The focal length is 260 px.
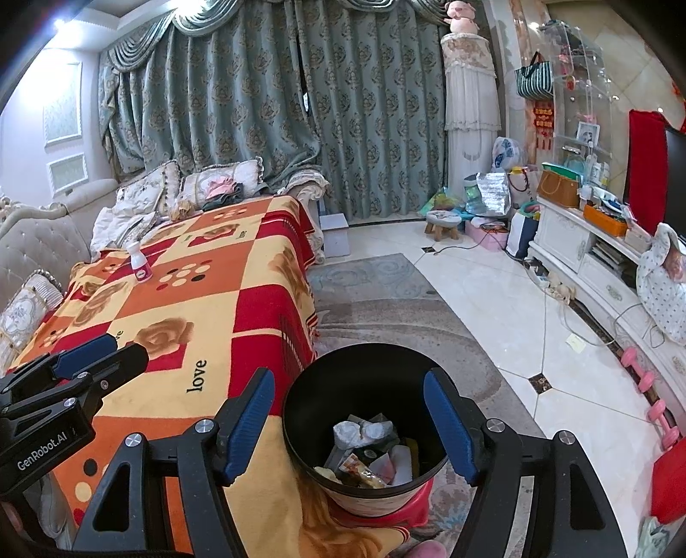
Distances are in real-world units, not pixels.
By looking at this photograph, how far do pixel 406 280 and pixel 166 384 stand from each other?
1234 millimetres

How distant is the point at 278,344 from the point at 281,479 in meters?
0.191

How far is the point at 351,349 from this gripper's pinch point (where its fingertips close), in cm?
22.4

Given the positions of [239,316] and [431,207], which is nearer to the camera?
[239,316]

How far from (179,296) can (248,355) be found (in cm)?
27.2

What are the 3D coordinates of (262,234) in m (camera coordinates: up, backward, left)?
(0.200, -0.709, 0.235)

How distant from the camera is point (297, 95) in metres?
1.525

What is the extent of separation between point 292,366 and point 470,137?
2.240 metres

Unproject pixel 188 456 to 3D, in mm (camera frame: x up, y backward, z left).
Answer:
(-46, -61, 48)

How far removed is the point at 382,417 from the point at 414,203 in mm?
2237

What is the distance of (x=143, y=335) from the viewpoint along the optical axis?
38.0 cm

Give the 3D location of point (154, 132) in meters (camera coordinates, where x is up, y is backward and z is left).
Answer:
(1.400, -1.384, 1.547)

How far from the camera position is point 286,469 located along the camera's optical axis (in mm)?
216

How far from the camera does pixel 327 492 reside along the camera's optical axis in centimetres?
25.9

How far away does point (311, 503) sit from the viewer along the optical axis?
225 mm

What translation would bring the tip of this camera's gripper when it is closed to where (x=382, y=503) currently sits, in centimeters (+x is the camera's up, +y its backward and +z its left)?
(-18.5, -10.5, -4.1)

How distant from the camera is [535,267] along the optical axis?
4.306 ft

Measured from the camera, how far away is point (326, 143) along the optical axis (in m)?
1.808

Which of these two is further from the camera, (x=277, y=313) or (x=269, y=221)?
(x=269, y=221)

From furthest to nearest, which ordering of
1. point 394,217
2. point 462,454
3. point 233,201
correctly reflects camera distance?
point 394,217, point 233,201, point 462,454

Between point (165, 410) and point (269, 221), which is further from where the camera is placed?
point (269, 221)

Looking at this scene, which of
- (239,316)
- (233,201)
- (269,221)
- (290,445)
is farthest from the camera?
(233,201)

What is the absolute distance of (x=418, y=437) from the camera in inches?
14.98

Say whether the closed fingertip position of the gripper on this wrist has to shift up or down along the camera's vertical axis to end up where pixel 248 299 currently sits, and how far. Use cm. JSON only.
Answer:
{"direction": "up", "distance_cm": 4.6}

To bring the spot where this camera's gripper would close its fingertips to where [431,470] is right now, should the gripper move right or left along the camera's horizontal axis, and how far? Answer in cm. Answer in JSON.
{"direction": "right", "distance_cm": 7.9}

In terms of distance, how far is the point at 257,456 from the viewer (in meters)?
0.220

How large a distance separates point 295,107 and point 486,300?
187.8 cm
